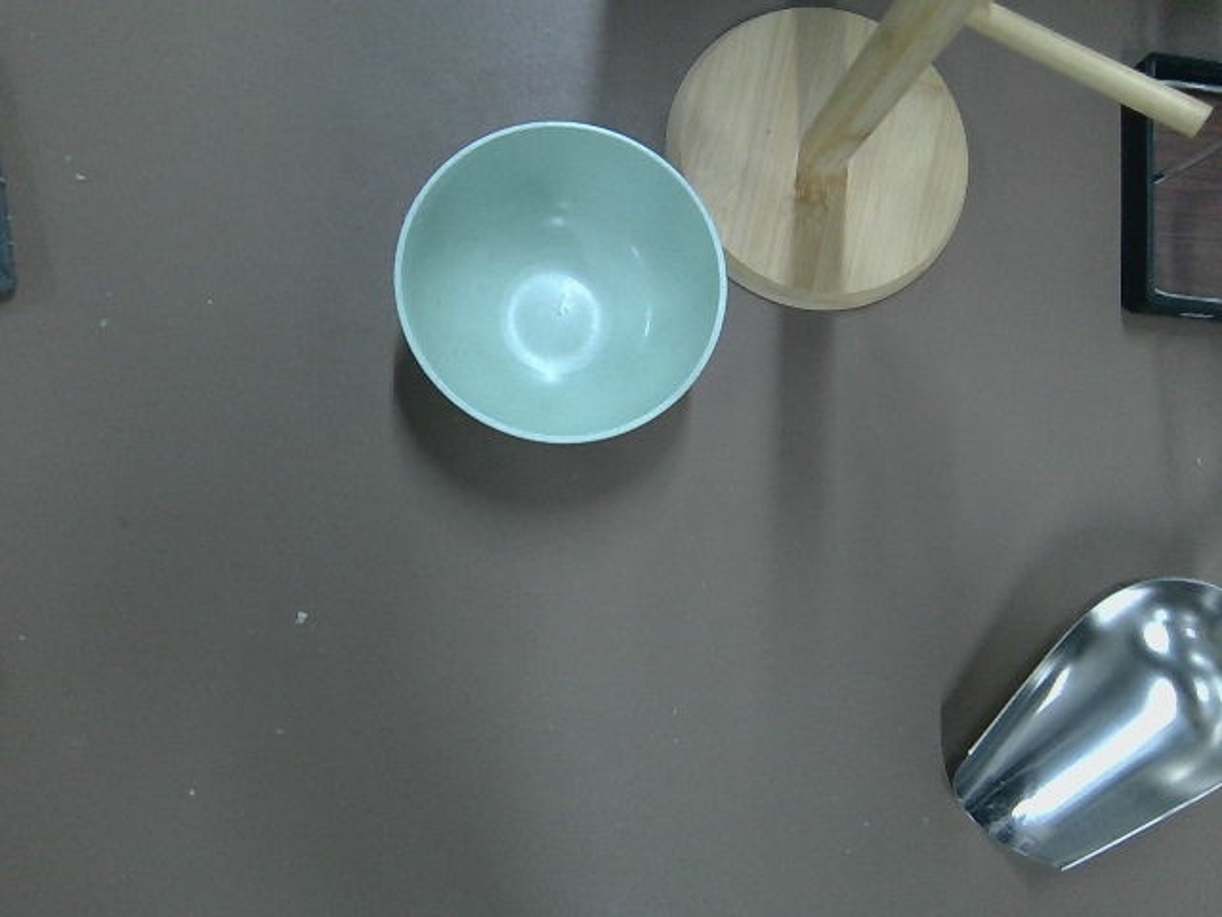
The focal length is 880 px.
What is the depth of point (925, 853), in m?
0.402
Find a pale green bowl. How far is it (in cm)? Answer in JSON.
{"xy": [562, 268], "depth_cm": 40.5}
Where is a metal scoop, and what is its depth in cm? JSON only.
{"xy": [1104, 744], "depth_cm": 39.9}
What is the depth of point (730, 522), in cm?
41.0
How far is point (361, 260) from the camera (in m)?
0.405
